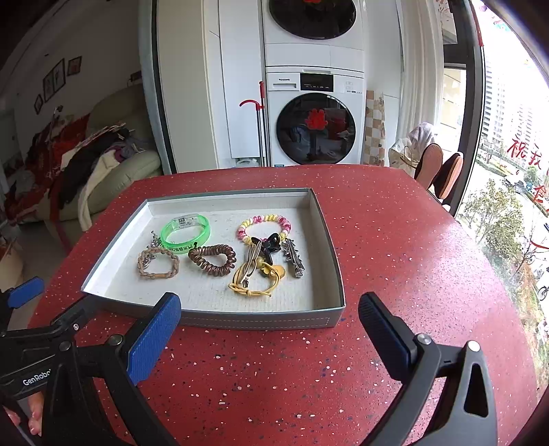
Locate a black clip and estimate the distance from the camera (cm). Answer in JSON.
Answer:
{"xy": [266, 245], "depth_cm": 24.5}

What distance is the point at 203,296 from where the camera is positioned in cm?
21.2

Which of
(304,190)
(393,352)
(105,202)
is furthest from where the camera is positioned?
(105,202)

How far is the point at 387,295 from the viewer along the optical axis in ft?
0.661

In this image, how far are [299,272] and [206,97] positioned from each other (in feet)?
3.262

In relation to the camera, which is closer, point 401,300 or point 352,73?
point 401,300

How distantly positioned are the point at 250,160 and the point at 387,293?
1.340m

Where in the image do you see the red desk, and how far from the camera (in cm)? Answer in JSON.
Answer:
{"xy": [377, 212], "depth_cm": 32.7}

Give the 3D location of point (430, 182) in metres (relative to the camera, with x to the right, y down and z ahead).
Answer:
(0.718, -0.233, 0.715)

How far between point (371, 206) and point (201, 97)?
944 mm

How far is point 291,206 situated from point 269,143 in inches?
39.97

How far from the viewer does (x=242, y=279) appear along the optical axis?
218mm

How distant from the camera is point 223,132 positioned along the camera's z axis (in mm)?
1197

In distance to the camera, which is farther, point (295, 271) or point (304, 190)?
point (304, 190)

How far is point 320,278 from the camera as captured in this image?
22.5 cm

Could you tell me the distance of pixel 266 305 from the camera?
0.202 metres

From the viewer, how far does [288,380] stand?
0.472ft

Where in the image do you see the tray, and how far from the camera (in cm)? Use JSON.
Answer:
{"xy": [220, 320], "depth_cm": 16.9}

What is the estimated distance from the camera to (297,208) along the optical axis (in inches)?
13.23

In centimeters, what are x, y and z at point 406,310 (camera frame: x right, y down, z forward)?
(14.8, 8.2, 18.2)
